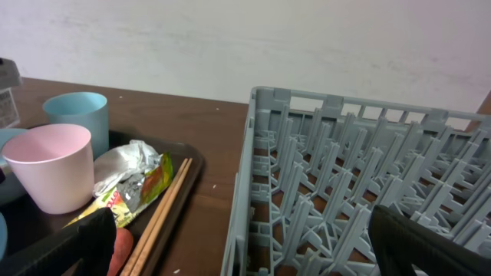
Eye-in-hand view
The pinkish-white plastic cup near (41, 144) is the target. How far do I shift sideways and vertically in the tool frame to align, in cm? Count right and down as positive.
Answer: (-23.2, 5.4)
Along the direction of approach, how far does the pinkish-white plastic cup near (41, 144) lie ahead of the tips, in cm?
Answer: 18.0
